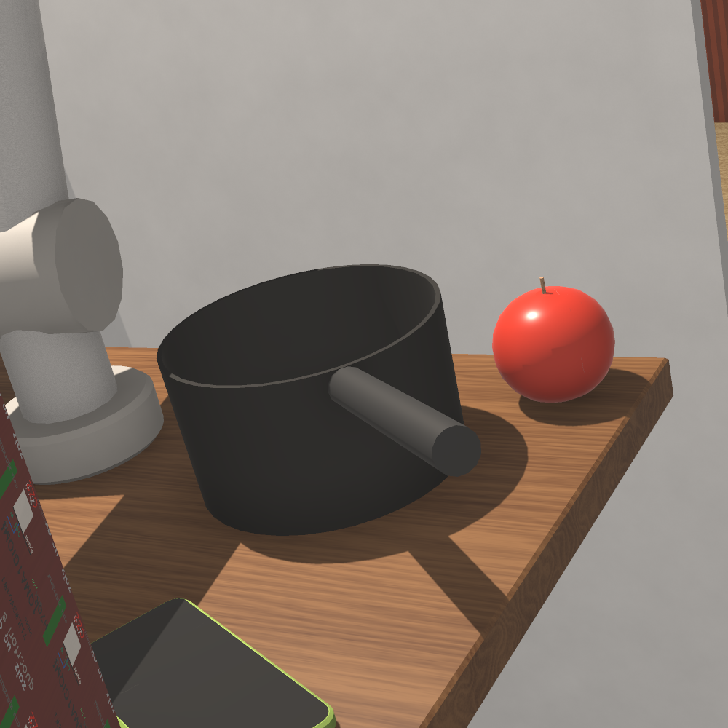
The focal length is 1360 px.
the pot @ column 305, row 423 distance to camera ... 72.7 centimeters
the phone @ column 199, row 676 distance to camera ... 64.3 centimeters
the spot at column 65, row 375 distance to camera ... 87.9 centimeters
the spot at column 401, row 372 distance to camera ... 73.8 centimeters
